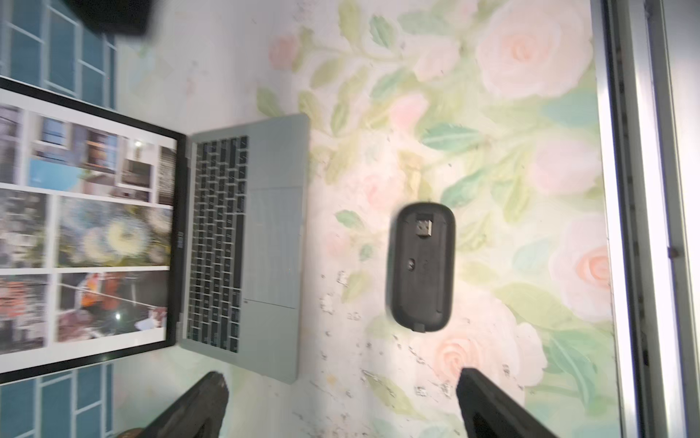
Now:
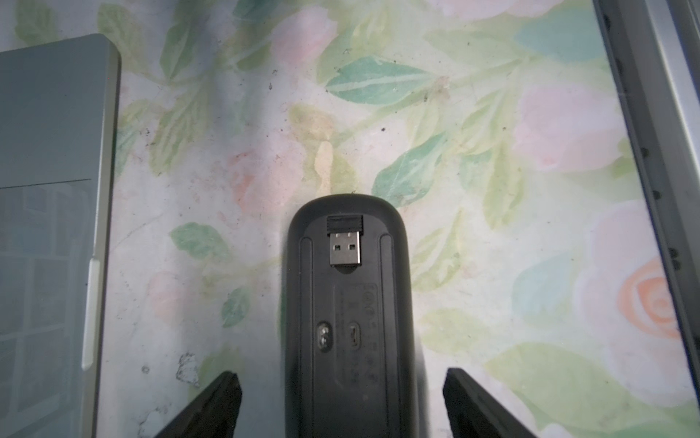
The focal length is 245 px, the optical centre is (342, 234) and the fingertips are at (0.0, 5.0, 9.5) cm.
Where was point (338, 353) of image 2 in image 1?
[416, 272]
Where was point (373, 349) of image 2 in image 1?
[433, 272]
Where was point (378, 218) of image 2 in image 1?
[442, 215]
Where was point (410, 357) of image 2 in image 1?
[449, 277]
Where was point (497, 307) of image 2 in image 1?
[503, 263]
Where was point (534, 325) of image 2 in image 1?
[523, 274]
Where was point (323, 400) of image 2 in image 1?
[409, 289]
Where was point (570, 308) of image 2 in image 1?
[546, 268]
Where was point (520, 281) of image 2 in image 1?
[519, 251]
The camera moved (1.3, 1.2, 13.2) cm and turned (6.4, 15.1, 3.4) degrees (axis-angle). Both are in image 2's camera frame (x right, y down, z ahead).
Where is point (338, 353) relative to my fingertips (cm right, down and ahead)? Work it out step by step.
In image 1: (416, 272)
Lens distortion: small
Without the rotation = (416, 272) rotated by (-6.4, -15.1, -3.4) degrees = (353, 296)
Parallax in y = 296 − 353 = -57 px
Pixels from centre = 296 − 234 = 62 px
Depth = (focal length × move down − pixels from centre × move ahead) / parallax = (245 × 1.2 − 62 × 13.2) / (-57) = (294 − 818.4) / (-57) = -524.4 / (-57) = 9.2 cm
Right of the camera ≈ -0.2 cm
Down from the camera ≈ 4.2 cm
From the fingertips = (right, down, depth) − fingertips = (-0.2, 4.2, 9.2) − (0.0, 5.0, 9.5) = (-0.2, -0.8, -0.3) cm
If I closed now, would that point be between the fingertips? yes
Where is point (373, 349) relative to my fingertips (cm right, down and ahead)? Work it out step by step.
In image 1: (433, 272)
Lens distortion: small
Without the rotation = (433, 272) rotated by (-6.4, -15.1, -3.4) degrees = (369, 294)
Parallax in y = 294 − 349 = -55 px
Pixels from centre = 294 − 234 = 60 px
Depth = (focal length × move down − pixels from centre × move ahead) / parallax = (245 × 1.2 − 60 × 13.2) / (-55) = (294 − 792) / (-55) = -498 / (-55) = 9.1 cm
Right of the camera ≈ 1.1 cm
Down from the camera ≈ 4.0 cm
From the fingertips = (right, down, depth) − fingertips = (1.1, 4.0, 9.1) − (0.0, 5.0, 9.5) = (1.1, -1.0, -0.4) cm
If I closed now, would that point be between the fingertips? maybe
